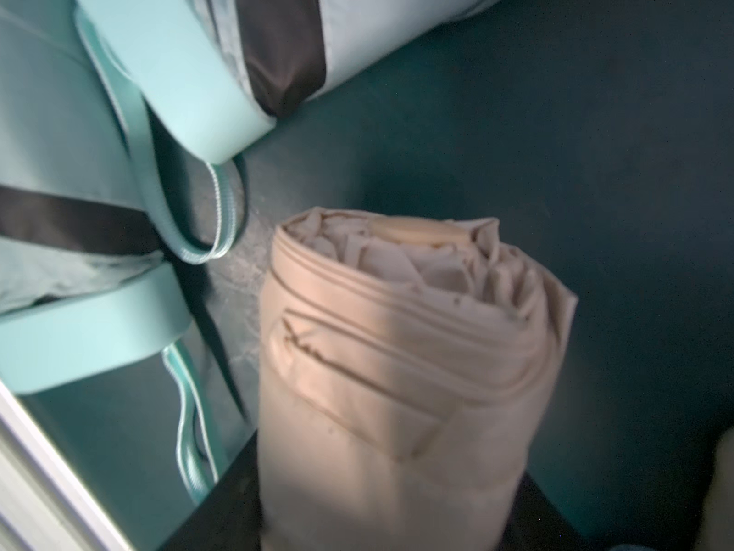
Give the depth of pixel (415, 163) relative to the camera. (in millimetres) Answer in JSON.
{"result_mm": 105}
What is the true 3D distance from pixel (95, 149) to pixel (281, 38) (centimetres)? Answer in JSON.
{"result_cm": 5.3}
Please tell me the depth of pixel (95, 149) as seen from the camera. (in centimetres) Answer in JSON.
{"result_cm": 7.4}
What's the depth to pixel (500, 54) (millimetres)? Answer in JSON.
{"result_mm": 98}
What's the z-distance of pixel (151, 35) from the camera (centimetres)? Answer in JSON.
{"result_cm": 6.6}
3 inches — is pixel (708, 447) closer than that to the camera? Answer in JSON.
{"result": false}
